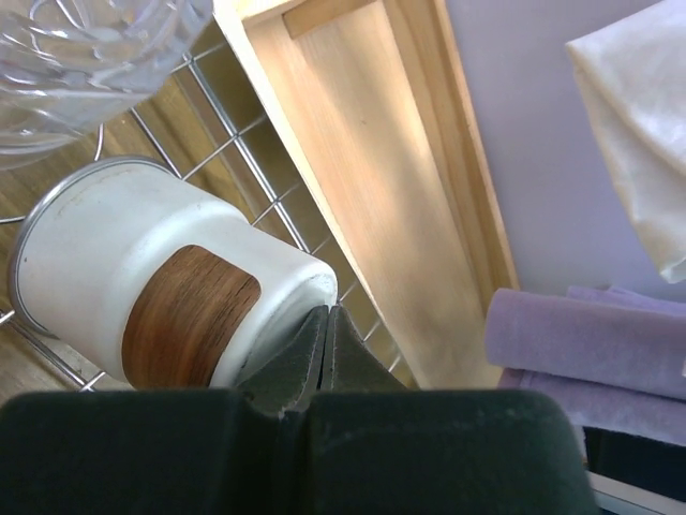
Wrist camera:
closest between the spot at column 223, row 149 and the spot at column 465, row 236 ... The spot at column 223, row 149
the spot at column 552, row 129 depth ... 37.7 cm
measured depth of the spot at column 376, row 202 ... 36.1 cm
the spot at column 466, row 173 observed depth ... 42.5 cm
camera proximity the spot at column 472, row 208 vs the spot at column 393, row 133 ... The spot at column 393, row 133
